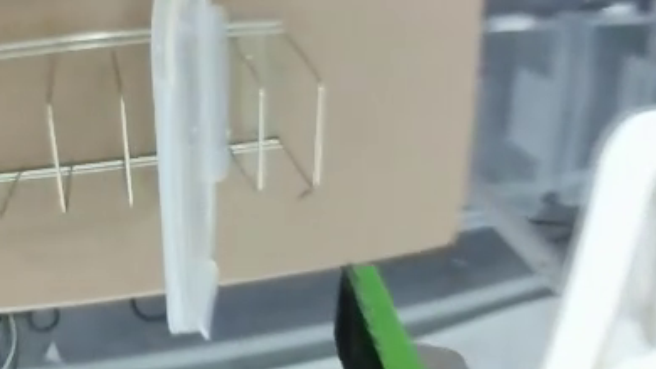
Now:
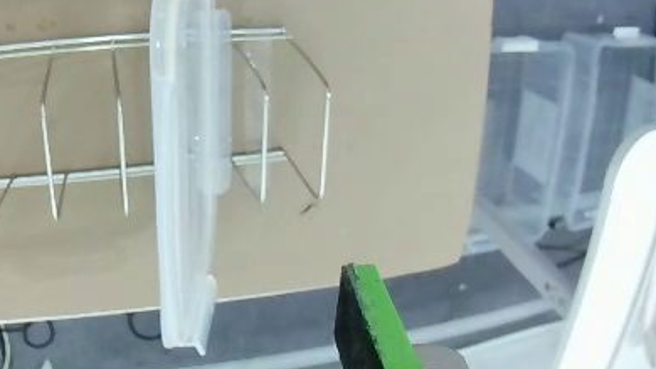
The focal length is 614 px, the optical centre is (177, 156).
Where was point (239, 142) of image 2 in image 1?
[237, 132]
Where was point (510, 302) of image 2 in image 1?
[505, 277]
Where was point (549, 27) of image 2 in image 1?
[541, 5]
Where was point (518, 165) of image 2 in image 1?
[512, 142]
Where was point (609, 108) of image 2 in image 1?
[603, 85]
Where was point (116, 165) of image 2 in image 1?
[120, 157]
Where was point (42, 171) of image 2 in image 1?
[49, 164]
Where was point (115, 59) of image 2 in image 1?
[115, 56]
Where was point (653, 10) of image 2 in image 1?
out of view
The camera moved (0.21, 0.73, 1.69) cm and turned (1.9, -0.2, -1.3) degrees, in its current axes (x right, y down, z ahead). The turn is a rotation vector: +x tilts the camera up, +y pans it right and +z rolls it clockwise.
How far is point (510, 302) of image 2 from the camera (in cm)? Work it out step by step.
Same point in image 1: (505, 277)
Lens distortion: too large to triangulate
Estimated depth ~ 171.7 cm
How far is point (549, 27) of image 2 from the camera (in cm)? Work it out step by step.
Same point in image 1: (541, 5)
Lens distortion: too large to triangulate
Estimated depth ~ 135.2 cm
